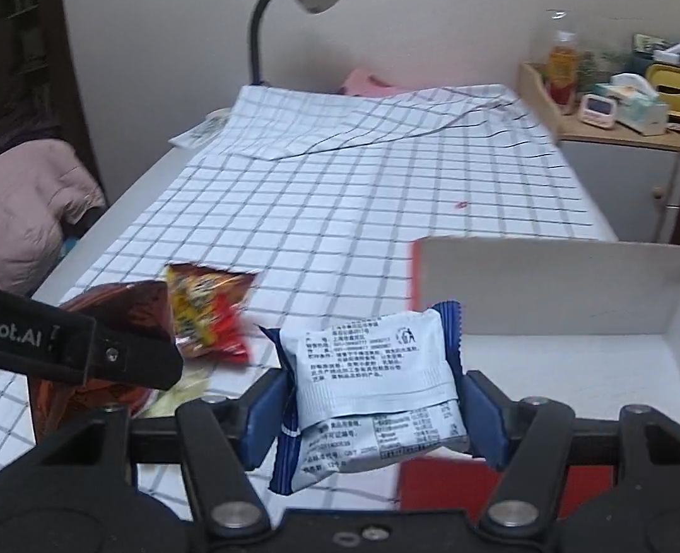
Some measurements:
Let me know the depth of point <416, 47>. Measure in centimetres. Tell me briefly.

About 106.0 centimetres from the camera.

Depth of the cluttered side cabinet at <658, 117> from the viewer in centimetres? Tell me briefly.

About 79.0 centimetres from the camera.

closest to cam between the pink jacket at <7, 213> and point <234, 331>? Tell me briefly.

point <234, 331>

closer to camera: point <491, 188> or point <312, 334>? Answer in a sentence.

It looks like point <312, 334> is nearer.

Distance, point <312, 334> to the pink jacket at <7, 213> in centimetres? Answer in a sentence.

It comes to 113.1 centimetres.

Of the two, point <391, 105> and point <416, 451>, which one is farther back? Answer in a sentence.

Point <391, 105> is further away.

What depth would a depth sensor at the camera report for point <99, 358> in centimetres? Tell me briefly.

About 11.3 centimetres.

